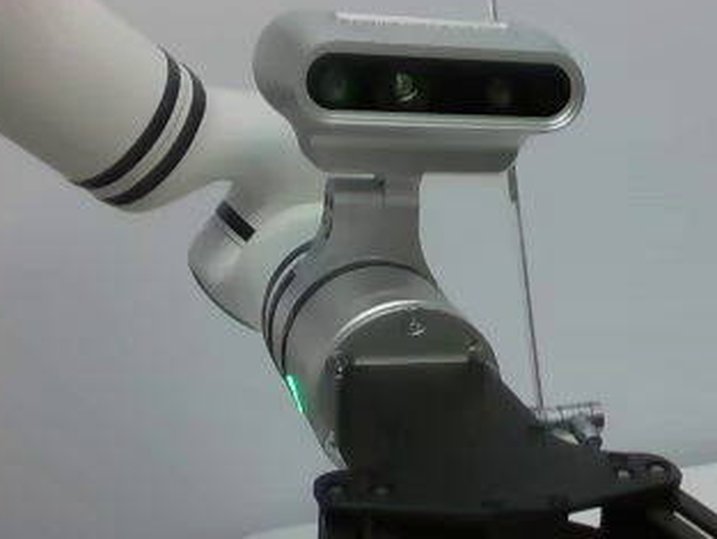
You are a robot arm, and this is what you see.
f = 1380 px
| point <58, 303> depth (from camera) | 78.4cm |
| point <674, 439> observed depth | 80.2cm |
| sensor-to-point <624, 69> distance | 78.2cm |
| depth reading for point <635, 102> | 78.4cm |
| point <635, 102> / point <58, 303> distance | 34.1cm |
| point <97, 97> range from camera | 49.9cm |
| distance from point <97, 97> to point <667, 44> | 39.3cm |
